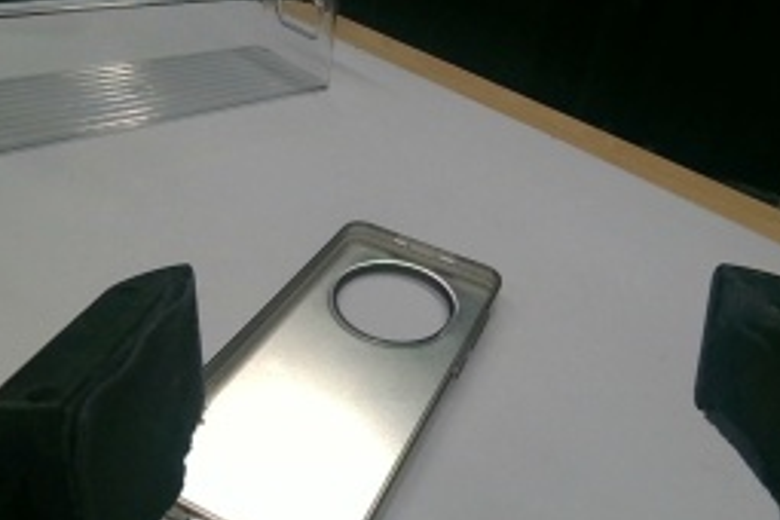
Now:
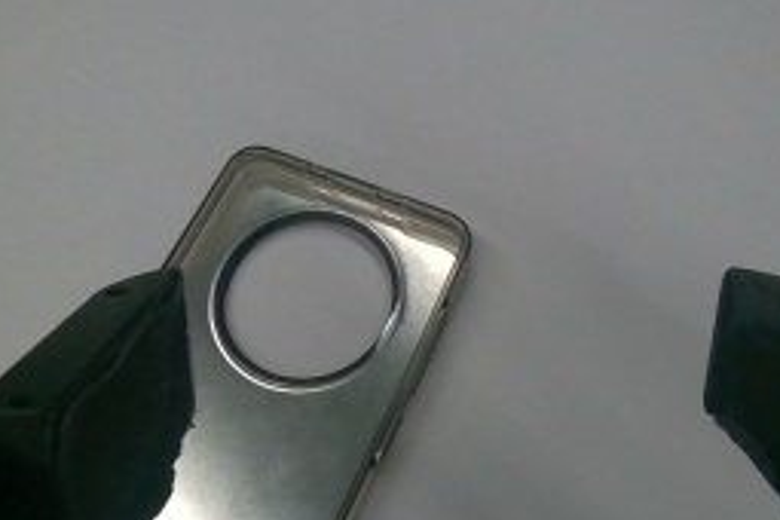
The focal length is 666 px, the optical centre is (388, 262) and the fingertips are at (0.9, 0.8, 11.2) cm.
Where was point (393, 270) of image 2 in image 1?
[448, 298]
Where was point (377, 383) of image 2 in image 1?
[442, 350]
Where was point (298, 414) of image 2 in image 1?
[391, 358]
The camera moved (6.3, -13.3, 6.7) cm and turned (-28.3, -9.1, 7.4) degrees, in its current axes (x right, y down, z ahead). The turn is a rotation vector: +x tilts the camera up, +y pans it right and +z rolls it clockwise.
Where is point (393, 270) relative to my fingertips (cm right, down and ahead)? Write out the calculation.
Match in image 1: (448, 298)
Lens distortion: small
Without the rotation = (448, 298) rotated by (28.3, 9.1, -7.4) degrees = (553, -73)
Parallax in y = -73 - 270 = -343 px
Pixels from centre = -73 - 262 = -335 px
Depth = (focal length · move down - pixels from centre · move ahead) / parallax = (666 · (-13.3) - (-335) · 6.7) / (-343) = (-8857.8 - (-2244.5)) / (-343) = -6613.3 / (-343) = 19.3 cm
Right of the camera = (x - centre x) · depth / focal length = (393 - 388) · 19.3 / 666 = 0.1 cm
Down from the camera = (y - centre y) · depth / focal length = (270 - 262) · 19.3 / 666 = 0.2 cm
Offset = (right, down, depth) - fingertips = (0.1, 0.2, 19.3) - (0.9, 0.8, 11.2) = (-0.8, -0.6, 8.1) cm
If I closed now, would that point be between the fingertips? no
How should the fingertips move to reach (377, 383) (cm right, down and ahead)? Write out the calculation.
Match in image 1: (442, 350)
Lens distortion: small
Without the rotation = (442, 350) rotated by (28.3, 9.1, -7.4) degrees = (549, -9)
Parallax in y = -9 - 383 = -392 px
Pixels from centre = -9 - 262 = -271 px
Depth = (focal length · move down - pixels from centre · move ahead) / parallax = (666 · (-13.3) - (-271) · 6.7) / (-392) = (-8857.8 - (-1815.7)) / (-392) = -7042.1 / (-392) = 18.0 cm
Right of the camera = (x - centre x) · depth / focal length = (377 - 388) · 18.0 / 666 = -0.3 cm
Down from the camera = (y - centre y) · depth / focal length = (383 - 262) · 18.0 / 666 = 3.3 cm
Offset = (right, down, depth) - fingertips = (-0.3, 3.3, 18.0) - (0.9, 0.8, 11.2) = (-1.2, 2.5, 6.8) cm
If I closed now, would that point be between the fingertips? no
